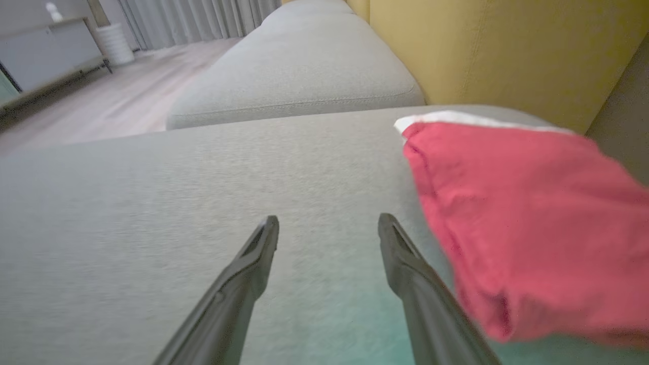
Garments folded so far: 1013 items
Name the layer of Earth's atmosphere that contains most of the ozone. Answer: The stratosphere
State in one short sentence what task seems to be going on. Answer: The gripper seems to be handling folded cloth on a sofa.
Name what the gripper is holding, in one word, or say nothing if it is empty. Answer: Nothing
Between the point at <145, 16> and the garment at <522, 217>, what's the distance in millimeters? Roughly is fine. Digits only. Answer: 4185
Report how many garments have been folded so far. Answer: 1013 items
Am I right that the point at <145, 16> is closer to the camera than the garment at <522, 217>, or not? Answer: No.
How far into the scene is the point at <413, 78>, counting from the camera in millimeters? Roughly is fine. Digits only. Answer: 531
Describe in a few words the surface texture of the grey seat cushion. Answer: Fine woven fabric
